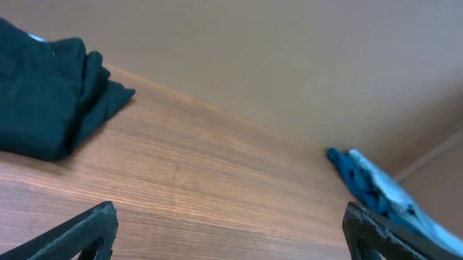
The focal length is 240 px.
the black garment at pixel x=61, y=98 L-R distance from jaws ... 222 millimeters to the left
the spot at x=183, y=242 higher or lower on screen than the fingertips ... lower
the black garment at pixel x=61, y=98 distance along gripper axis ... 220 millimeters
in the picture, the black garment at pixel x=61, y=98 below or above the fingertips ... above
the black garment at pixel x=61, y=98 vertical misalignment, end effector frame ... 24 millimeters down
